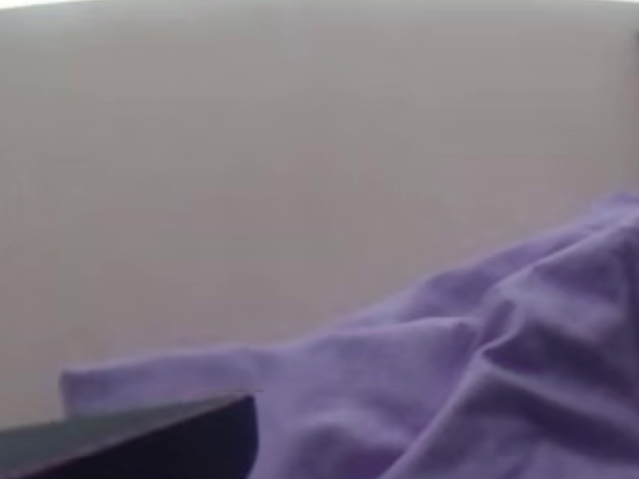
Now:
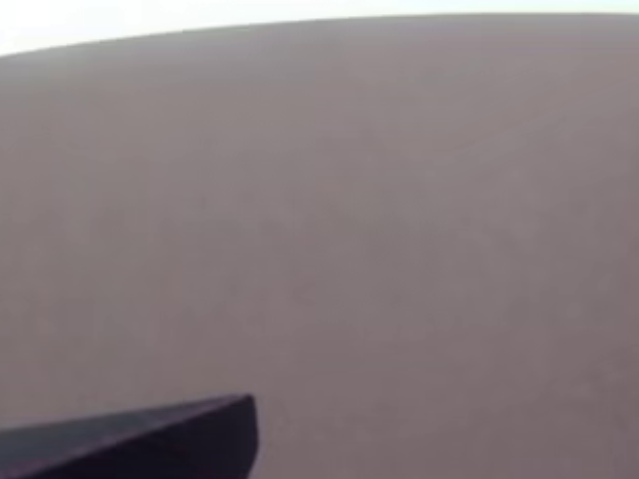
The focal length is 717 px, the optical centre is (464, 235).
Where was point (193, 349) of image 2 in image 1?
[131, 294]
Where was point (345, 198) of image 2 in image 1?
[284, 159]
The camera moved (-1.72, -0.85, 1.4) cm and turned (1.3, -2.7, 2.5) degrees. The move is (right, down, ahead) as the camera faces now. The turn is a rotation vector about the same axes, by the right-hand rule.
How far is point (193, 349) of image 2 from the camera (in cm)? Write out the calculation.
In image 1: (131, 294)
Lens distortion: too large to triangulate
Depth ~ 27.4 cm
